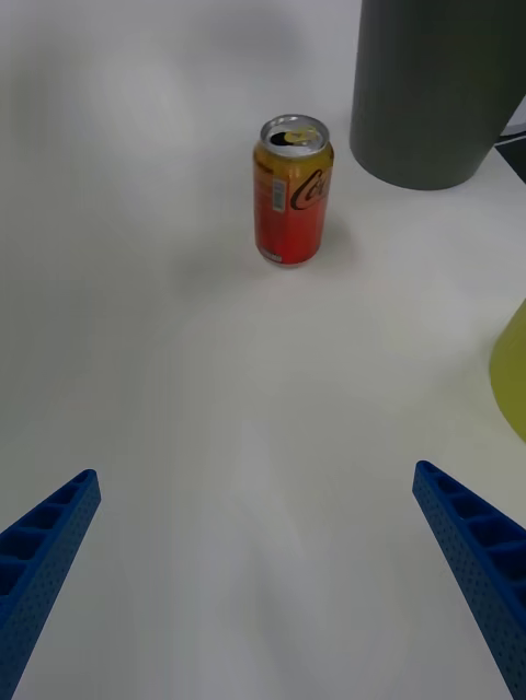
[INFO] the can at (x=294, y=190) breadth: 6.3 centimetres
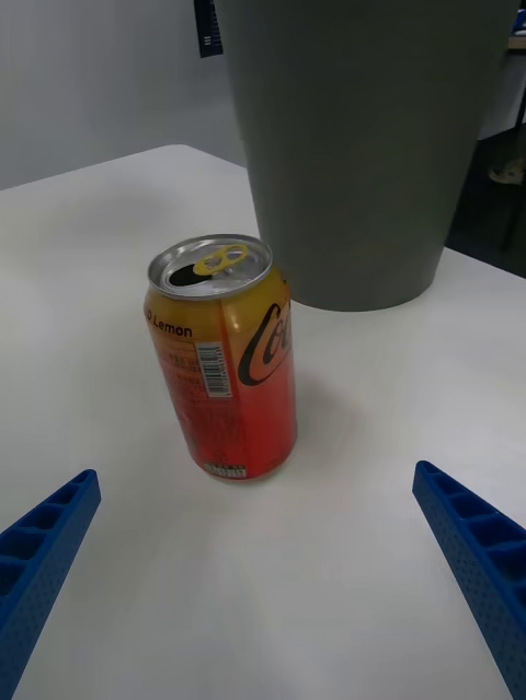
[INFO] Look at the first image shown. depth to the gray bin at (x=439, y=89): 38.0 centimetres
